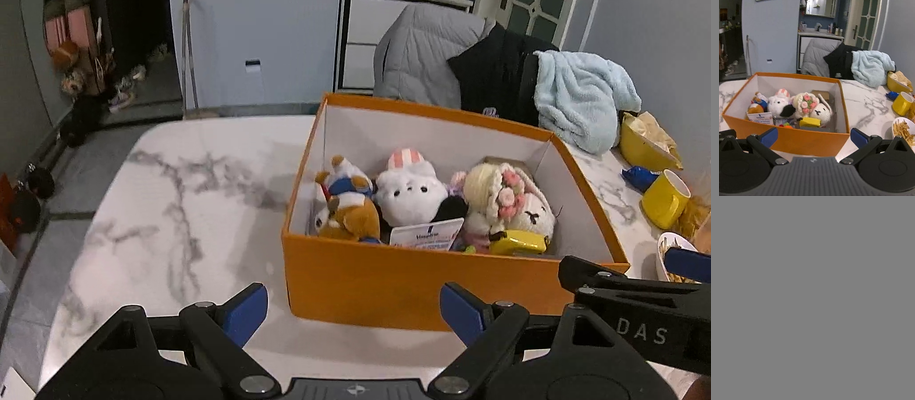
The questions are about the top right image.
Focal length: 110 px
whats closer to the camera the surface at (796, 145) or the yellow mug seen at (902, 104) the surface at (796, 145)
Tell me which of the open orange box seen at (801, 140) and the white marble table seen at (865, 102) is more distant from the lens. the white marble table
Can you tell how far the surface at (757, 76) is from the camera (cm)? 37.1 cm
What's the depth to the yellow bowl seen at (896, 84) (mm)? 516 mm
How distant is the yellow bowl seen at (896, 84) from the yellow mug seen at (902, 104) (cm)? 17.8 cm
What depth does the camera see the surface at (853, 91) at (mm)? 536 mm
